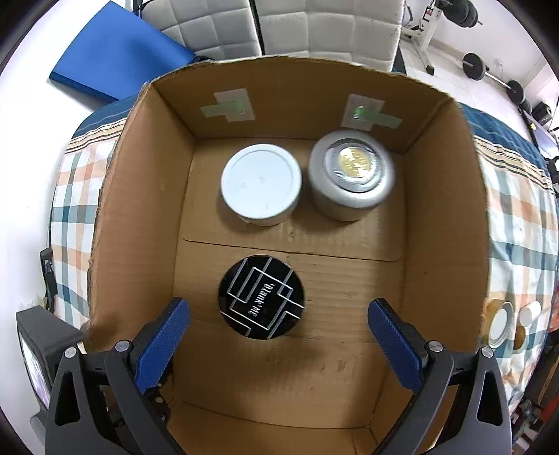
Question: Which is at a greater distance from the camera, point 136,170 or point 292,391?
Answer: Point 292,391.

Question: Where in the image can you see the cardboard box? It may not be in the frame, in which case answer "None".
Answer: 139,217

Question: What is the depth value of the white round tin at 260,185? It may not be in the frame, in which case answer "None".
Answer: 7.7 in.

